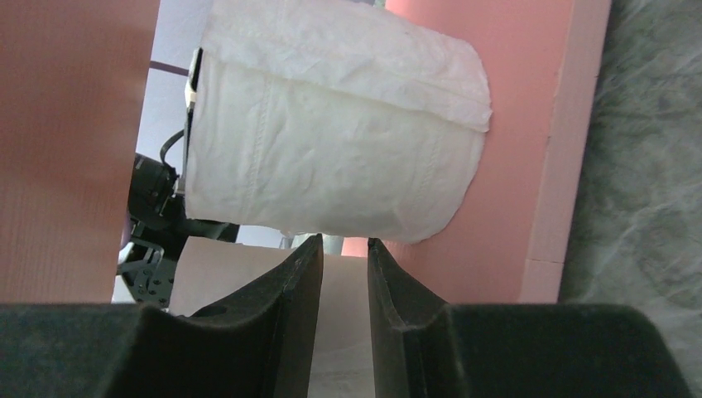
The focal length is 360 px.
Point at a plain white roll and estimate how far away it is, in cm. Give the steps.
Position in the image: (339, 122)
Edges: (197, 100), (484, 137)
Size in pixels = √((484 − 197)² + (137 − 100)²) = 289 px
Actual size ≈ 10.1 cm
Depth = focal length × actual size ÷ size in pixels = 360 × 10.1 ÷ 289 = 12.6 cm
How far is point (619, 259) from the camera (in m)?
0.112
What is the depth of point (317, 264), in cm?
12.7
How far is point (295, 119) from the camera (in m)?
0.116
